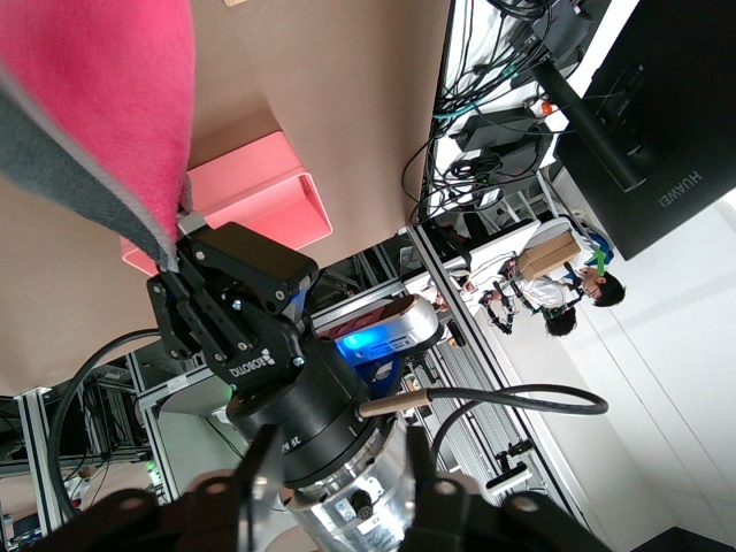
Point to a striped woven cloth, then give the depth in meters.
There isn't a striped woven cloth in this view.

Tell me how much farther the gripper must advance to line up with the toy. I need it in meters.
I can't tell, because I don't see any toy.

What move do the gripper fingers need, in their own frame, to reach the cloth located at (x=104, y=92)? I need it in meters.
Left by 0.115 m; up by 0.146 m; forward by 0.055 m.

